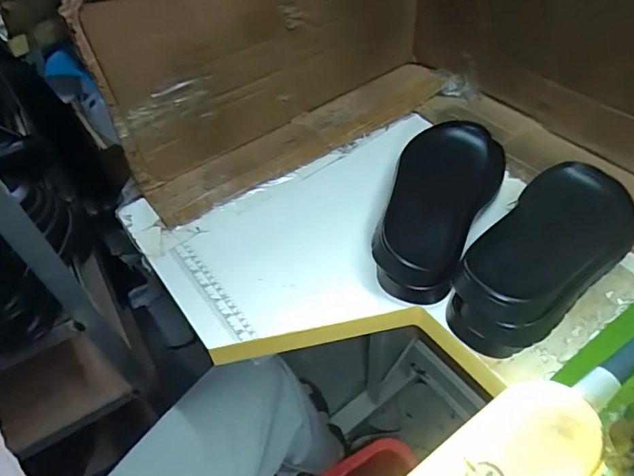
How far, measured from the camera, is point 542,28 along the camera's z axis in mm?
629

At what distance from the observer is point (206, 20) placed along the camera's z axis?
22.36 inches

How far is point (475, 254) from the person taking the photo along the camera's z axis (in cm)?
44.3

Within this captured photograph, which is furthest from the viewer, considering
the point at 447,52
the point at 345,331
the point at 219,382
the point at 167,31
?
the point at 447,52

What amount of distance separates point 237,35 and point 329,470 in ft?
2.381

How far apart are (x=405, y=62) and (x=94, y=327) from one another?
0.624 metres

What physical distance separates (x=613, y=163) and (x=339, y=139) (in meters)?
0.361

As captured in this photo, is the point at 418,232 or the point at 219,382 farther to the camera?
the point at 219,382

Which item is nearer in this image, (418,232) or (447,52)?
(418,232)

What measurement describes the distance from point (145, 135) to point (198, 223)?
0.126m

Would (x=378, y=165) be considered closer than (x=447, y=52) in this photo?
Yes

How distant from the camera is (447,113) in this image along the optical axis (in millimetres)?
709

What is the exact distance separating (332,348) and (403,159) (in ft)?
1.954

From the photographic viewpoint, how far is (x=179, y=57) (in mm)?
601

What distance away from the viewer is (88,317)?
2.122 ft

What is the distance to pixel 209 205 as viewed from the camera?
617 mm

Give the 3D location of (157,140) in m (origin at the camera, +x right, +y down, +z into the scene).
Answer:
(-0.205, -0.125, 0.612)

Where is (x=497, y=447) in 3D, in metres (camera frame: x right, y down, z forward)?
(0.057, 0.066, 0.150)

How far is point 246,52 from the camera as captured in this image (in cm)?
61.9

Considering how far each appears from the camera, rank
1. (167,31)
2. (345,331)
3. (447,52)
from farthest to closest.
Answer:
(447,52) → (167,31) → (345,331)

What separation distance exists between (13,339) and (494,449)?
0.655 m

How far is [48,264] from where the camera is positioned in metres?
0.581

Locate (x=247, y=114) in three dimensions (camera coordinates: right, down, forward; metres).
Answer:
(-0.097, -0.171, 0.662)
